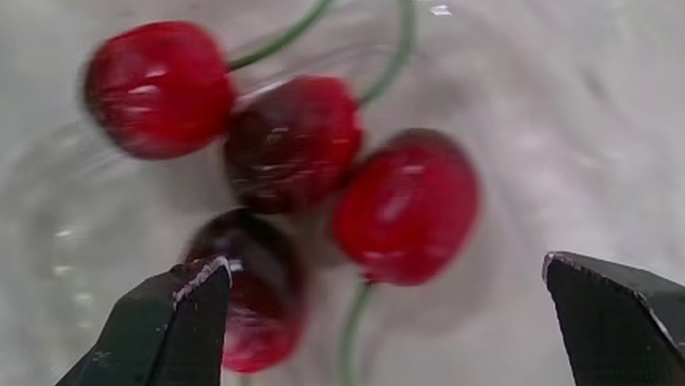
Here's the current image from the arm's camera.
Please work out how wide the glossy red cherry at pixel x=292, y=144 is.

1.1 inches

